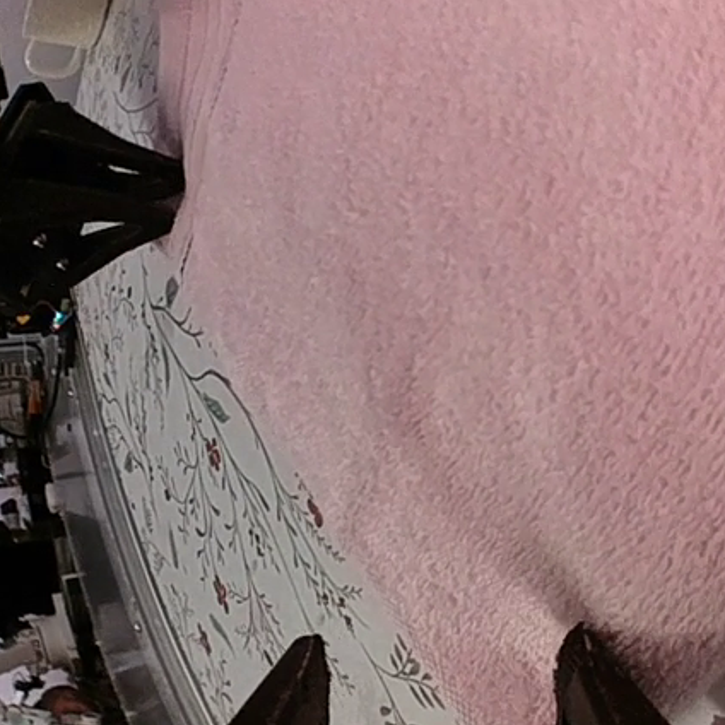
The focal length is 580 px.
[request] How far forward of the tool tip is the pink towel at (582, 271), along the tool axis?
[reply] Approx. 3.7 cm
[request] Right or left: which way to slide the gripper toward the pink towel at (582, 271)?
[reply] Right
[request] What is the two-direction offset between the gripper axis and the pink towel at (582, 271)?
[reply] 2.5 cm to the right; 5.8 cm up
